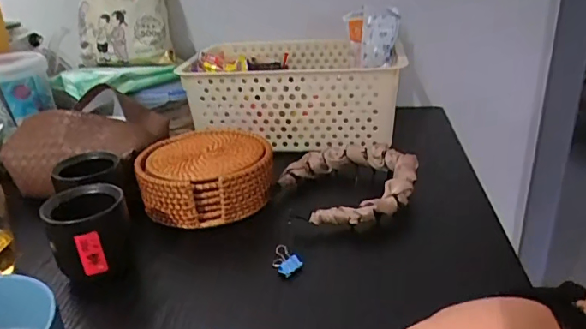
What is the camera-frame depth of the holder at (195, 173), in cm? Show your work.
Opposite edges: (135, 177), (272, 177)
Actual span across the line of sight ≈ 15.4 cm
Span in pixels = 272 − 135 = 137 px
Focal length ≈ 480 px
Distance = focal length × actual span ÷ span in pixels = 480 × 15.4 ÷ 137 = 54.0 cm
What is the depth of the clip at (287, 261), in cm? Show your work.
Opposite edges: (275, 247), (298, 270)
Actual span across the line of sight ≈ 2.9 cm
Span in pixels = √((298 − 275)² + (270 − 247)²) = 33 px
Distance = focal length × actual span ÷ span in pixels = 480 × 2.9 ÷ 33 = 42.2 cm
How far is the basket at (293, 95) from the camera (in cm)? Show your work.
Opposite edges: (174, 72), (408, 64)
Actual span across the line of sight ≈ 34.5 cm
Span in pixels = √((408 − 174)² + (72 − 64)²) = 234 px
Distance = focal length × actual span ÷ span in pixels = 480 × 34.5 ÷ 234 = 70.8 cm
